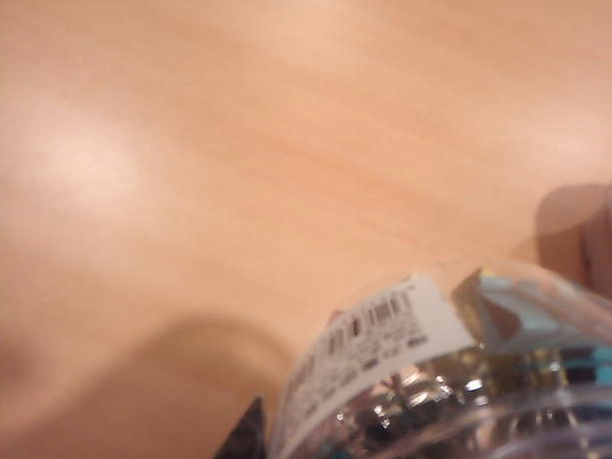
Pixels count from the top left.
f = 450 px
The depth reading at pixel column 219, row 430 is 9.2 inches.
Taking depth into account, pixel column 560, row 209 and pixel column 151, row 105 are 11.2 inches apart.
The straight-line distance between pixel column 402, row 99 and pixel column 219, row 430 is 9.6 inches.
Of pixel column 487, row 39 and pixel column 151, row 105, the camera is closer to pixel column 151, row 105.
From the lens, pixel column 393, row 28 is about 13.5 inches away.
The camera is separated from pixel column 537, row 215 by 12.1 inches.
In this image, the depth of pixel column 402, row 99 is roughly 12.7 inches.
